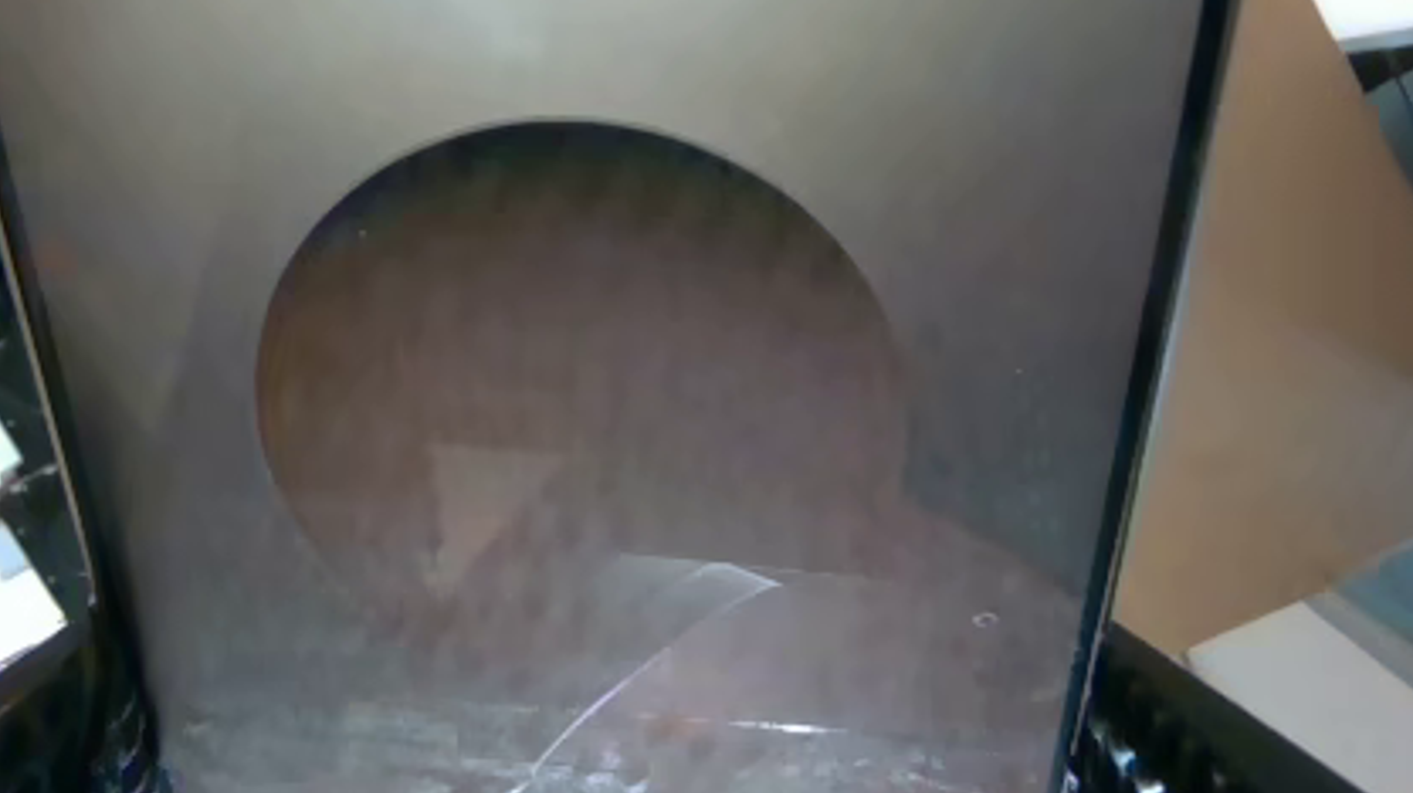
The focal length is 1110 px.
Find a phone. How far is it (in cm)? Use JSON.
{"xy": [594, 28], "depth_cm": 6.8}
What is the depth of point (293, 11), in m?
0.068
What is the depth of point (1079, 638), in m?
0.082
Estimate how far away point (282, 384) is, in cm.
7.8
